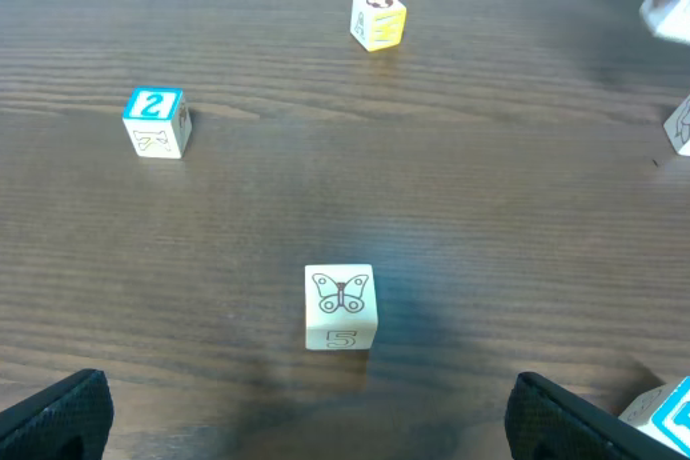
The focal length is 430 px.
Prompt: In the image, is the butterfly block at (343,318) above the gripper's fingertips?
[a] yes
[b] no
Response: a

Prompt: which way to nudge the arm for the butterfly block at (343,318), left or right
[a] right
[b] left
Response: a

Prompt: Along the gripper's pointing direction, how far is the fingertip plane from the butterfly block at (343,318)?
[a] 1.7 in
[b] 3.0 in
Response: b

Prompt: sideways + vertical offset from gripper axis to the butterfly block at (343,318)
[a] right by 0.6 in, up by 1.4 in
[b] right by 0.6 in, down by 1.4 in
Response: b

